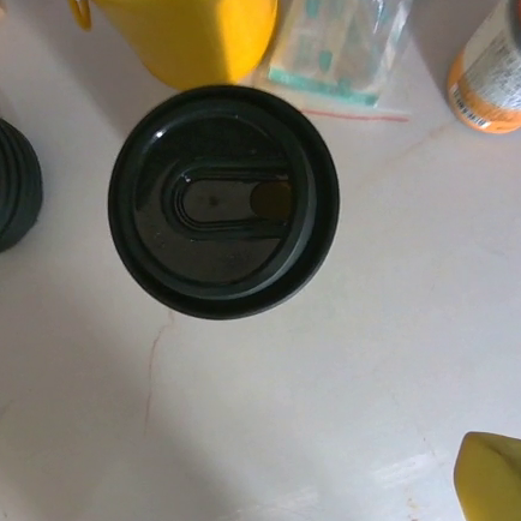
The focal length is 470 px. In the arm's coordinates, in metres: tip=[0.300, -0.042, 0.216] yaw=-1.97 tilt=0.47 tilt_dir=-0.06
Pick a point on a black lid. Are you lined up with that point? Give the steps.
Black lid: pixel (225, 185)
Going straight down, the gripper lands at: (276, 333)
Gap right in the picture ≈ -0.012 m
Gap up in the picture ≈ 0.068 m
Picture right, in the arm's axes = (cos(yaw), sin(yaw)) = (cos(-1.97), sin(-1.97)) = (-0.389, -0.921)
Picture up, in the arm's axes = (-sin(yaw), cos(yaw)) = (0.921, -0.389)
Move = gap right × picture right + gap up × picture up = -0.012 × (-0.389, -0.921) + 0.068 × (0.921, -0.389) = (0.067, -0.015) m
Target = tip + move = (0.300, -0.042) + (0.067, -0.015) = (0.367, -0.057) m
Distance to move = √(0.067² + (-0.015)²) = 0.069 m
Lined up (within 0.02 m)? 0.069 ≥ 0.02, so no
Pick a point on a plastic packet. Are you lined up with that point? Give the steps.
Plastic packet: pixel (336, 49)
Going straight down, the gripper lands at: (276, 333)
Gap right in the picture ≈ 0.034 m
Gap up in the picture ≈ 0.163 m
Picture right, in the arm's axes = (cos(yaw), sin(yaw)) = (cos(-1.97), sin(-1.97)) = (-0.389, -0.921)
Picture up, in the arm's axes = (-sin(yaw), cos(yaw)) = (0.921, -0.389)
Move = gap right × picture right + gap up × picture up = 0.034 × (-0.389, -0.921) + 0.163 × (0.921, -0.389) = (0.137, -0.095) m
Target = tip + move = (0.300, -0.042) + (0.137, -0.095) = (0.437, -0.137) m
Distance to move = √(0.137² + (-0.095)²) = 0.167 m
Lined up (within 0.02 m)? 0.167 ≥ 0.02, so no
